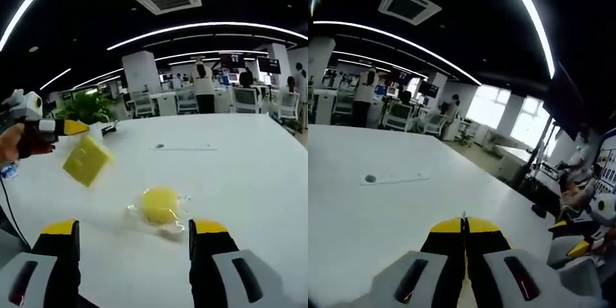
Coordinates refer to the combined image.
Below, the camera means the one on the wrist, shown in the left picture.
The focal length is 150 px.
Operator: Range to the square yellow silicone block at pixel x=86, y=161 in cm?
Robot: 27 cm.
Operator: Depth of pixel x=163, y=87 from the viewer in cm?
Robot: 540 cm.
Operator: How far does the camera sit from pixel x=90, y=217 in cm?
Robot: 33 cm.
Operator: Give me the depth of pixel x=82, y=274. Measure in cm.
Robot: 19 cm.
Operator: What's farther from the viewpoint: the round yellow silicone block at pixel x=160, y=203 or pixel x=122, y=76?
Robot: Pixel x=122, y=76.
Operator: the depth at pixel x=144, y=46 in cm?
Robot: 457 cm.
